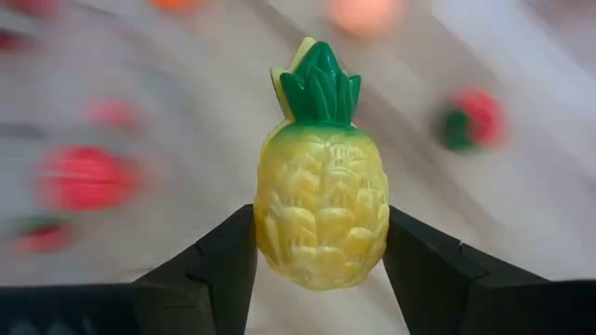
<question>between the yellow toy pineapple near [320, 219] and the spot at pixel [192, 164] which is further from camera</question>
<answer>Looks like the spot at pixel [192, 164].</answer>
<question>In terms of distance from the camera, by what margin does the spot at pixel [159, 37] exceed the spot at pixel [463, 116]?</question>
<answer>3.0 inches behind.</answer>
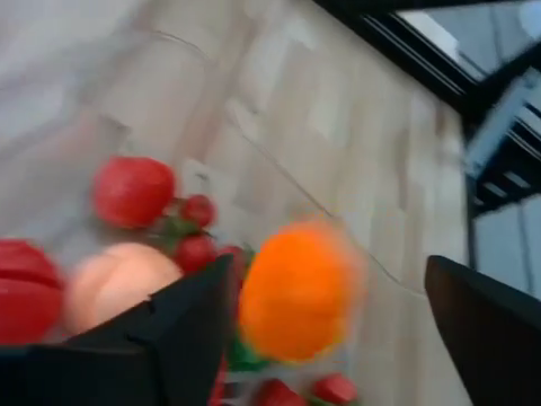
<question>between the spot at pixel [353, 115] and the spot at pixel [55, 113] which is further from camera</question>
<answer>Looks like the spot at pixel [353, 115].</answer>
<question>In terms of distance from the camera, by what margin does the spot at pixel [328, 84] exceed the spot at pixel [321, 170]?</question>
<answer>2.1 inches behind.</answer>
